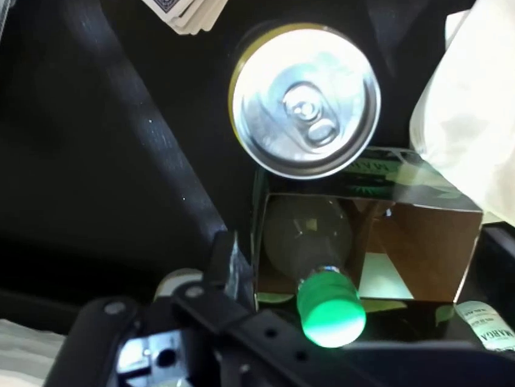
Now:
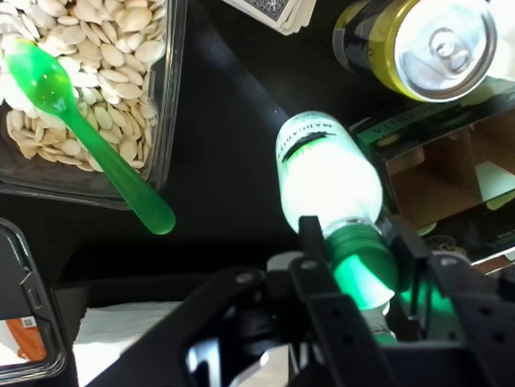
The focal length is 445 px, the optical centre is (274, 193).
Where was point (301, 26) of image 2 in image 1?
[201, 29]
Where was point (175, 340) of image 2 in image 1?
on the gripper
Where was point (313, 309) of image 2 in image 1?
on the gripper
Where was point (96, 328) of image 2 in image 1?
out of view
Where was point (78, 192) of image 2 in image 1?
out of view
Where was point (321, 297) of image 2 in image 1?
on the gripper
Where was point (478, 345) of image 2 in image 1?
on the gripper
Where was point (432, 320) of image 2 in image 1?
on the gripper
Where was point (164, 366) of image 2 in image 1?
on the gripper
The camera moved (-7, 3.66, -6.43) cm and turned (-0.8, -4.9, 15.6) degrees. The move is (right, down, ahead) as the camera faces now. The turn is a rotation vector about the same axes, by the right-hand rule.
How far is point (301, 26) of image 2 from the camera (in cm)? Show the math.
Same point in image 1: (201, 29)
Lens distortion: small
With the camera's turn undone = (201, 29) rotated by (0.8, 4.9, -15.6) degrees = (197, 45)
Parallax in x = 197 - 301 = -104 px
Pixels from centre = 197 - 274 = -77 px
Depth = (focal length · move right - pixels from centre · move ahead) / parallax = (445 · (-7) - (-77) · (-6.43)) / (-104) = (-3115 - 495.11) / (-104) = -3610.11 / (-104) = 34.7 cm
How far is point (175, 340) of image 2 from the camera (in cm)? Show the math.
Same point in image 1: it moves with the camera, so can't triangulate
Estimated depth ≈ 9.4 cm
